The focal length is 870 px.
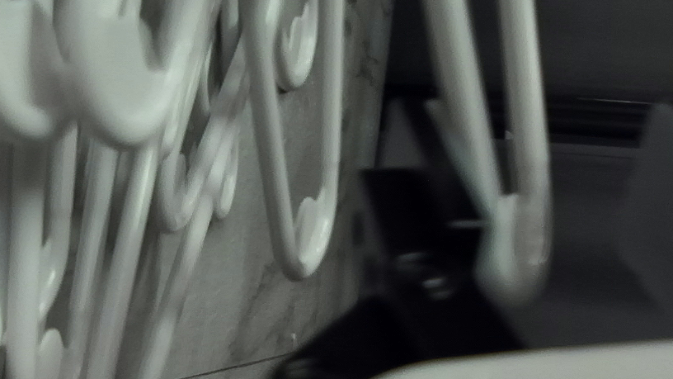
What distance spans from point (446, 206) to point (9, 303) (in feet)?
0.252

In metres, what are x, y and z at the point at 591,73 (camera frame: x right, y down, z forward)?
(0.214, -0.100, 0.798)

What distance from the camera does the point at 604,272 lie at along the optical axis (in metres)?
0.772

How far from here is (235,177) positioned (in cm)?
32.3

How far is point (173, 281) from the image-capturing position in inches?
9.84

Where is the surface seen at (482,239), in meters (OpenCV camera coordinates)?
(0.019, 0.007, 0.124)

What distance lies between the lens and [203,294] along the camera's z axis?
0.313 m

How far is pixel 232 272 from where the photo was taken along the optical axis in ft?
1.150

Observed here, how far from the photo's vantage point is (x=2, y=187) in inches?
5.60

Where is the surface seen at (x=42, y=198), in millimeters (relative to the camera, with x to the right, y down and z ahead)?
(-52, 2, 149)

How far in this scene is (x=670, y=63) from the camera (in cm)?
79.2

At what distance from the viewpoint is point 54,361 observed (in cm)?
16.6

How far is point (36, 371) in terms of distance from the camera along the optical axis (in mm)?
156

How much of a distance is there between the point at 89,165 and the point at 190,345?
0.128 metres
